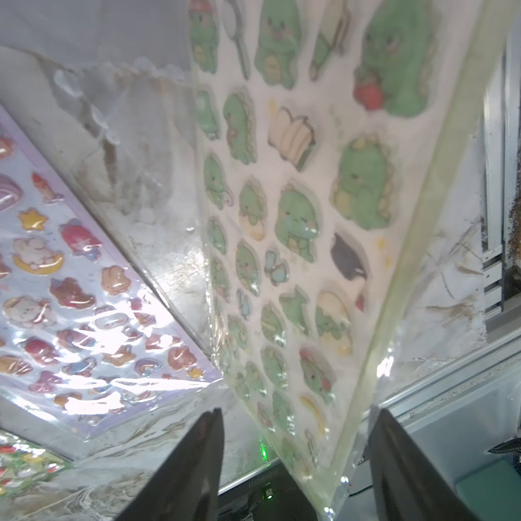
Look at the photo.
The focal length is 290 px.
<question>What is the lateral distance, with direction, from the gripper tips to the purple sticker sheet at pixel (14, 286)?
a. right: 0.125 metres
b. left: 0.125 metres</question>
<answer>b. left: 0.125 metres</answer>
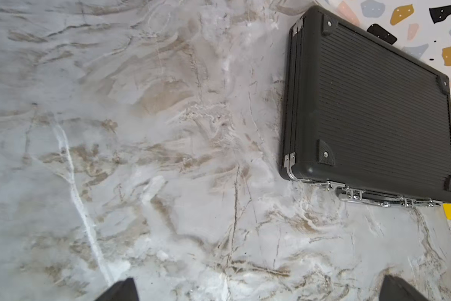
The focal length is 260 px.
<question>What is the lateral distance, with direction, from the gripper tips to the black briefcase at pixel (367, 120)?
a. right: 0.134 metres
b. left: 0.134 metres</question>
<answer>a. right: 0.134 metres</answer>
